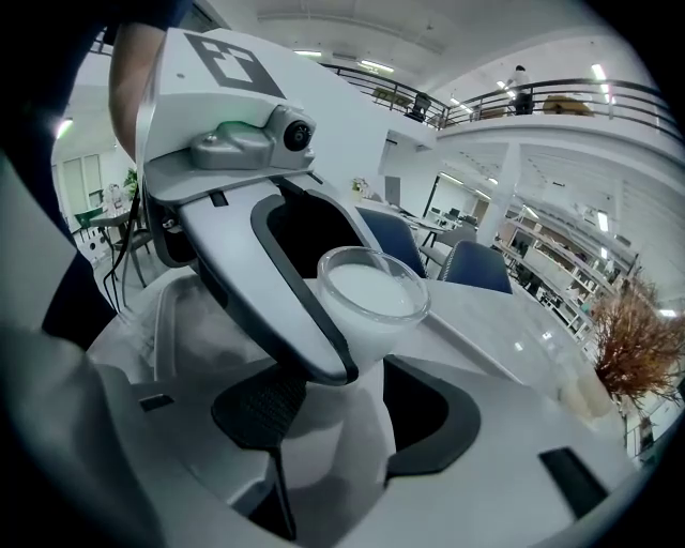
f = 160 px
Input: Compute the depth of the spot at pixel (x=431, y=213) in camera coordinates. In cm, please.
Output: 581.2 cm
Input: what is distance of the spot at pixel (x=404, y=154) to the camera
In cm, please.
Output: 395.0 cm
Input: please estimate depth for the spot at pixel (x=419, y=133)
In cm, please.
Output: 298.3 cm
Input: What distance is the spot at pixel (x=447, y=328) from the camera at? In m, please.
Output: 0.166 m
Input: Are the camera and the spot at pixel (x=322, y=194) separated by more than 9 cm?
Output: Yep
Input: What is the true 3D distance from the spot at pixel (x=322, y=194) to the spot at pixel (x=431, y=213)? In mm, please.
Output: 7146 mm
